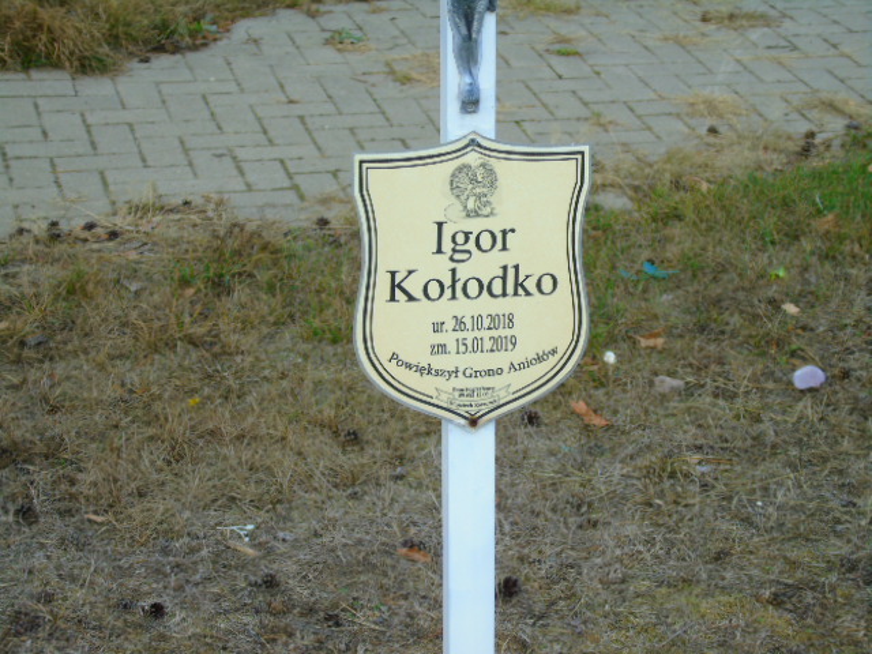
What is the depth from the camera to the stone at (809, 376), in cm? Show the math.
Edges: (792, 377), (826, 377)
Real size across the view ≈ 6.1 cm
Apparent size = 826 − 792 = 34 px
Focal length ≈ 2360 px
Depth = focal length × real size ÷ apparent size = 2360 × 6.1 ÷ 34 = 423.4 cm
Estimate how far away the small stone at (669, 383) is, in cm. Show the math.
Edges: (654, 383), (684, 386)
Real size across the view ≈ 5.5 cm
Apparent size = √((684 − 654)² + (386 − 383)²) = 30 px
Depth = focal length × real size ÷ apparent size = 2360 × 5.5 ÷ 30 = 432.7 cm
